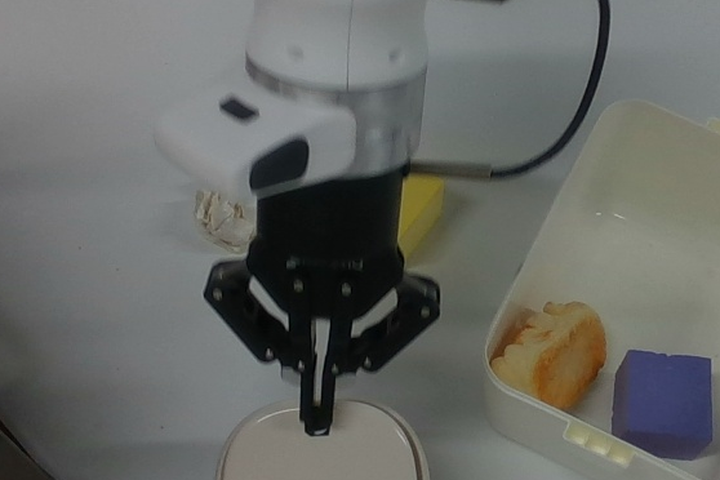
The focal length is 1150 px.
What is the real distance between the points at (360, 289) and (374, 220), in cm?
5.5
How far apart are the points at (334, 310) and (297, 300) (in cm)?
2.1
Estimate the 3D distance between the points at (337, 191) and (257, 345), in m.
0.124
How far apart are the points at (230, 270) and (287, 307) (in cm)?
3.7
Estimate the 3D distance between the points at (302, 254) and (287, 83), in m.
0.094
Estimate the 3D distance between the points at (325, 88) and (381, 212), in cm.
8.1
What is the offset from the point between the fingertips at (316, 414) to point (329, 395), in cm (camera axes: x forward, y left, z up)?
-2.2, -0.9, 1.4
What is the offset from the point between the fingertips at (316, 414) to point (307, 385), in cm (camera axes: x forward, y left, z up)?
-2.6, 0.3, 2.0
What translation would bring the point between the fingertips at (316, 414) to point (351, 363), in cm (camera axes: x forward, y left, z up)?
-3.0, -2.2, 3.3
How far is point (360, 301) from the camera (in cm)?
61.7
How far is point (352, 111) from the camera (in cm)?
52.2
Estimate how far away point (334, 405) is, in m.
0.661
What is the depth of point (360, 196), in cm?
55.8
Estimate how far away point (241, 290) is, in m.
0.622
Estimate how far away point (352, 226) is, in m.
0.566
